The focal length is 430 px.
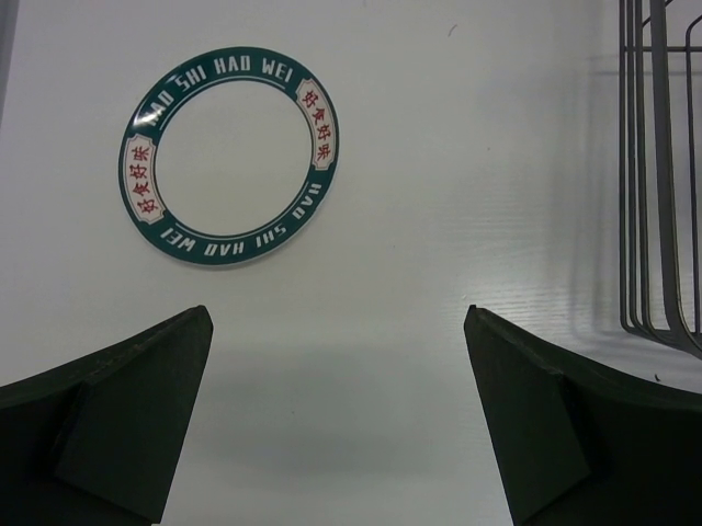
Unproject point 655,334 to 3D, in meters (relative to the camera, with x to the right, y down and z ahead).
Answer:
(0.193, 0.046, 0.274)

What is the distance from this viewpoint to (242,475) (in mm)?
300

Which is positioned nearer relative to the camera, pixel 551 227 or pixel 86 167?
pixel 551 227

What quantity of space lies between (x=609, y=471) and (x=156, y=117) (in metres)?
0.391

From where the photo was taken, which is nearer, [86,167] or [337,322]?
[337,322]

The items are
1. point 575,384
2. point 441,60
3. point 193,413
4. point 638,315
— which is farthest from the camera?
point 441,60

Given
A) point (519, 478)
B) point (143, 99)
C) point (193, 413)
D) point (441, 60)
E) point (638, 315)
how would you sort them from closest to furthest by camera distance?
point (519, 478) → point (638, 315) → point (193, 413) → point (441, 60) → point (143, 99)

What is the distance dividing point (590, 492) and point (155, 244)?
1.088ft

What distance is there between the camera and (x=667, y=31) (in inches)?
12.32

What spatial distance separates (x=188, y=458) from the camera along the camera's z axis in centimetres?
30.8

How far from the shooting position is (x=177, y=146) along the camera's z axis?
0.355 metres

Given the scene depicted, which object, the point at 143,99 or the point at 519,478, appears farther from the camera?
the point at 143,99

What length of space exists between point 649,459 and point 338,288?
0.262 meters

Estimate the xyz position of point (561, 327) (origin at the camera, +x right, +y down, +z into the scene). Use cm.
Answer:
(13.9, 4.3, 28.8)

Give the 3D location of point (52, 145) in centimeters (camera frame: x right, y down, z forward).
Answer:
(-26.9, -10.5, 37.8)

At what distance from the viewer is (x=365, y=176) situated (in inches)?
12.90

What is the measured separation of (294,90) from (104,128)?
0.570 ft

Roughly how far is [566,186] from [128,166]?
13.39 inches

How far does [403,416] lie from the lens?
292 mm

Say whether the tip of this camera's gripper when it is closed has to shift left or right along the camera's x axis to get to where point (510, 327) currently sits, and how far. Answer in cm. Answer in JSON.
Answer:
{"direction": "right", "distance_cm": 5.0}

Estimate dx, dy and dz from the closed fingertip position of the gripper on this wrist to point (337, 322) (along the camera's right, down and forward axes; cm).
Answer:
(-0.6, 2.4, 16.1)

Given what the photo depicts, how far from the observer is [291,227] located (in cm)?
32.3

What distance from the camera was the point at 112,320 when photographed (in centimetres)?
33.7

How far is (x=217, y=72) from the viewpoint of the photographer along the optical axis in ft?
1.180

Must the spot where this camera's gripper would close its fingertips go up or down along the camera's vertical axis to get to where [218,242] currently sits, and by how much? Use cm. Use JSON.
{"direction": "up", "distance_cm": 3.4}

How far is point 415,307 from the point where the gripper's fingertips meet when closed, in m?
0.164

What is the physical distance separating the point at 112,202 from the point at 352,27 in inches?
9.75
